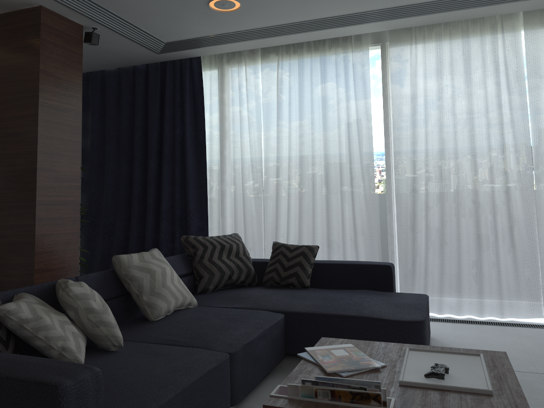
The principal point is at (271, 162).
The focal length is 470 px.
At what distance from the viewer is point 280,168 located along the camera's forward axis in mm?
4628

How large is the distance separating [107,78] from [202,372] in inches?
165

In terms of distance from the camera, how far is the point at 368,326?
111 inches

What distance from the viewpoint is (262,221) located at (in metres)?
4.69

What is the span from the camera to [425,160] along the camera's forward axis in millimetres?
4155

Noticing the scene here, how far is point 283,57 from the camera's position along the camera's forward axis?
4744 mm

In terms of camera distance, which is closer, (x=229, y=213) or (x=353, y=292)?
(x=353, y=292)

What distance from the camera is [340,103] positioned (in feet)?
14.8

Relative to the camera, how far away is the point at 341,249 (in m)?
4.40

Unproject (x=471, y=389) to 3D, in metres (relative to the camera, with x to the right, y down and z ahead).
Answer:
(0.67, 0.76, 1.58)

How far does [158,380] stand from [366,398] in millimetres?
816

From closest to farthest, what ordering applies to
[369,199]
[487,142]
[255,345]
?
1. [255,345]
2. [487,142]
3. [369,199]

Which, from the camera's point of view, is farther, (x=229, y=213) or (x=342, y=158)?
(x=229, y=213)

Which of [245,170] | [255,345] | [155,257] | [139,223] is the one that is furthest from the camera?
[139,223]

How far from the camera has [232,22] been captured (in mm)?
4040

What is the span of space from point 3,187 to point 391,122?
11.0 ft

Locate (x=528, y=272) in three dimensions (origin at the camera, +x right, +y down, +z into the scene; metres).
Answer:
(2.09, 0.90, 3.83)

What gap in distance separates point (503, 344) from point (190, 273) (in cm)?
230

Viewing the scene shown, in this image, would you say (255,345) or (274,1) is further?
(274,1)

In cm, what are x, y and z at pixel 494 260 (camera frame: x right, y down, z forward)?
(186, 82, 391)

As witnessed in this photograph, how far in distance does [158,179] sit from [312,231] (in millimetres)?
1795

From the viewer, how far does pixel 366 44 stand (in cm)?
449

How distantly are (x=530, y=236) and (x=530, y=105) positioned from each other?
108cm
